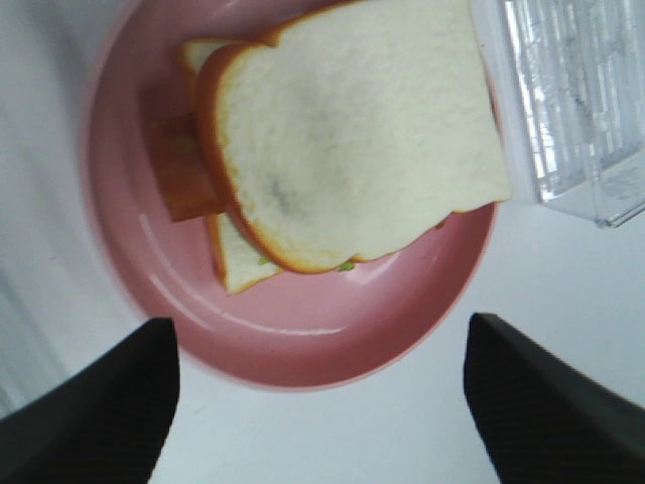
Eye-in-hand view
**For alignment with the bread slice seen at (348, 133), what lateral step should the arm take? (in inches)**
0.5 inches to the right

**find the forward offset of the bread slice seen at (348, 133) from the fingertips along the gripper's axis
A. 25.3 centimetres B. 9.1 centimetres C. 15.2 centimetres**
B

